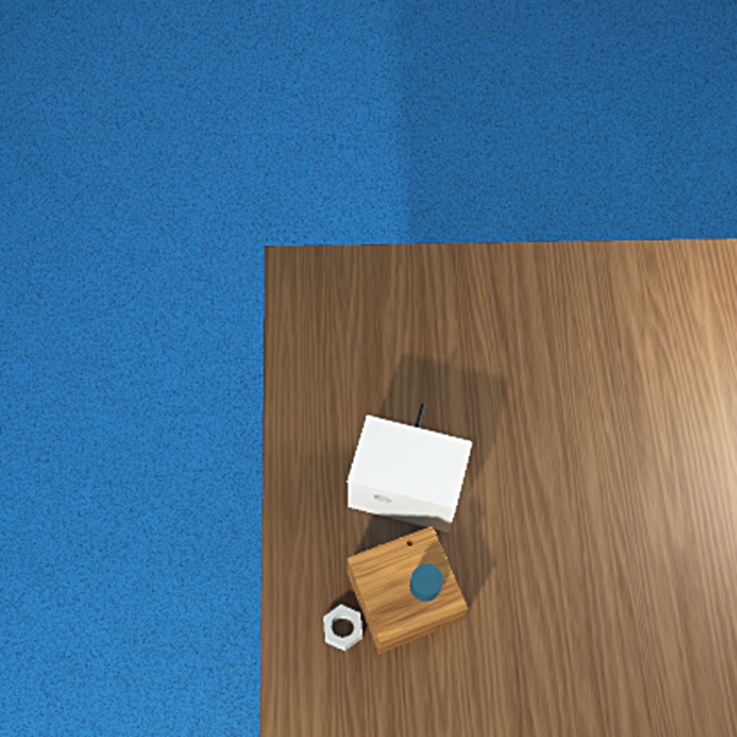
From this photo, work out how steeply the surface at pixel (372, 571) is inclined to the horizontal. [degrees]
0 degrees
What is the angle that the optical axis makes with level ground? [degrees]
63 degrees
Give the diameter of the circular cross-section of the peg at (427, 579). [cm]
3.2cm
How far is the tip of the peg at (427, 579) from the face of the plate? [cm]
2.8cm
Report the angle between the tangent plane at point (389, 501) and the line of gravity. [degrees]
1 degree
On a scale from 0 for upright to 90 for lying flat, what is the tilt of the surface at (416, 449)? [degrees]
90 degrees
